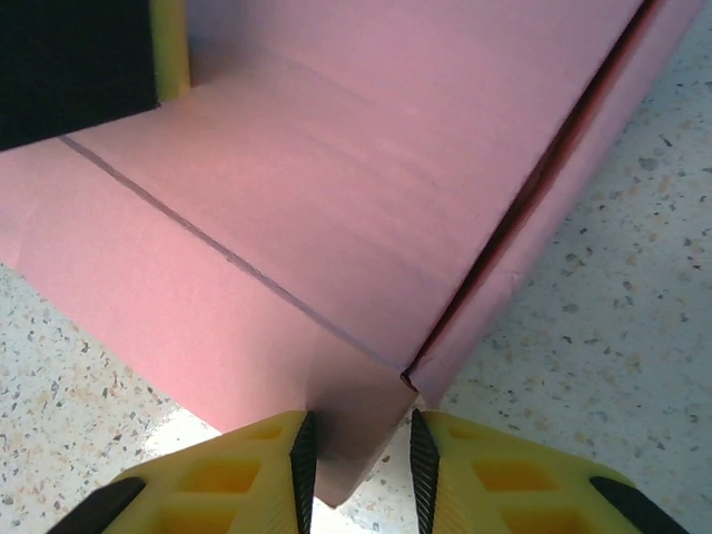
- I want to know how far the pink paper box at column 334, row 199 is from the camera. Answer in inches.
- Depth: 3.6 inches.
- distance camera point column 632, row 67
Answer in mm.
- The camera is 80 millimetres from point column 632, row 67.
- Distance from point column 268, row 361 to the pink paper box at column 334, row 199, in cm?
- Roughly 3.9 centimetres.
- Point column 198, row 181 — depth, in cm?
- Approximately 9.8 centimetres.
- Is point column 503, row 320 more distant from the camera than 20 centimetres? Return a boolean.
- False
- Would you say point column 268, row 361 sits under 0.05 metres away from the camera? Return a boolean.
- False
